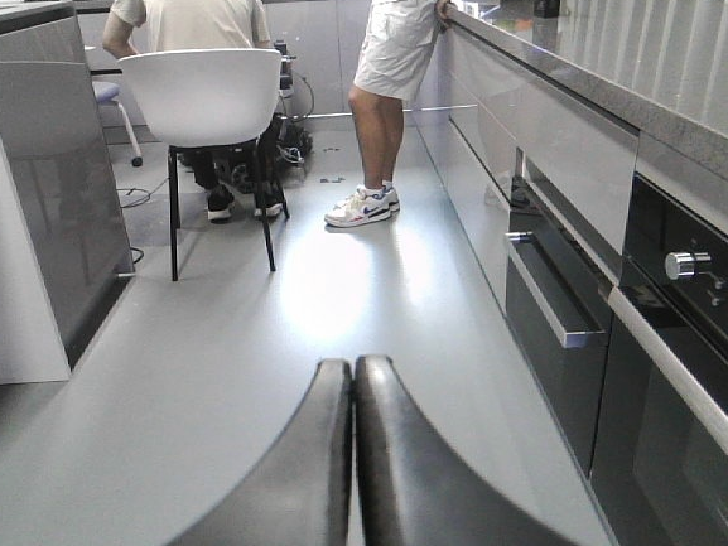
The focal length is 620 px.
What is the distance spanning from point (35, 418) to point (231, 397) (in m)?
0.49

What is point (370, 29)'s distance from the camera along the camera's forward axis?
7.461 ft

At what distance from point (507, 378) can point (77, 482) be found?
1039mm

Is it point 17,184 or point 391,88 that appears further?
point 391,88

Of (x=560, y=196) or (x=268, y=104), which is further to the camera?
(x=268, y=104)

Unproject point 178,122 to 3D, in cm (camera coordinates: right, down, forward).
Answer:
(-62.5, -50.6, 207.3)

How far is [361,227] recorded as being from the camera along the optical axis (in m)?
2.54

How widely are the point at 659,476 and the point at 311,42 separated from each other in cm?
331.2

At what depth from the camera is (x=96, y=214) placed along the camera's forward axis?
2.00m

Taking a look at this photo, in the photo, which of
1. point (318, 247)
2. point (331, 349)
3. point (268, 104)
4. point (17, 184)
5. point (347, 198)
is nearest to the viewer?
point (17, 184)

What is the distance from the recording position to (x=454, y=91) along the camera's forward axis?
2224 mm

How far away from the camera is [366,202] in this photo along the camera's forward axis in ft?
8.51

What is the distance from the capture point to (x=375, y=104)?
2.34 metres

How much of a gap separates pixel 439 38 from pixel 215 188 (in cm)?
114.8

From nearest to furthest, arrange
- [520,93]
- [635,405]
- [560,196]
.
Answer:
[635,405]
[560,196]
[520,93]

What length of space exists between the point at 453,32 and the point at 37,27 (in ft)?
4.24

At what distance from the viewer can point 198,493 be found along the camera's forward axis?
4.389ft

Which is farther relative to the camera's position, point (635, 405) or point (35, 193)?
point (35, 193)

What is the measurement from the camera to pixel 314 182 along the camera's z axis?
308.9 centimetres

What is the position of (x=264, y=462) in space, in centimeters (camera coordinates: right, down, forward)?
(-1.3, 2.5, 8.2)

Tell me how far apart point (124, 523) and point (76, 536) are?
0.302 ft

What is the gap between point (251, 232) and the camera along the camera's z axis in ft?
8.42

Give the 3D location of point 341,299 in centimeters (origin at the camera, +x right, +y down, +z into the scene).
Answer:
(-7.4, 8.7, 202.5)
